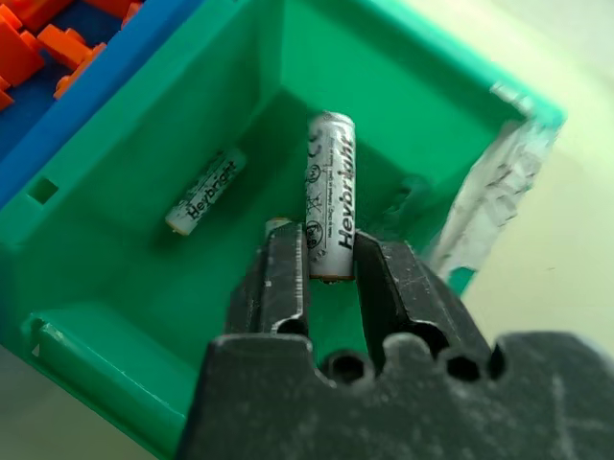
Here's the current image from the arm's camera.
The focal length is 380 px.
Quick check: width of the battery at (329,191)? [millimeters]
I'd estimate 16 mm.
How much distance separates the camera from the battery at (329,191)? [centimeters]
Estimated at 11.4 cm.
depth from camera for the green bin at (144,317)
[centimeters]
Approximately 17.4 cm.
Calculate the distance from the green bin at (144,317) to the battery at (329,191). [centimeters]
It's about 11.5 cm.
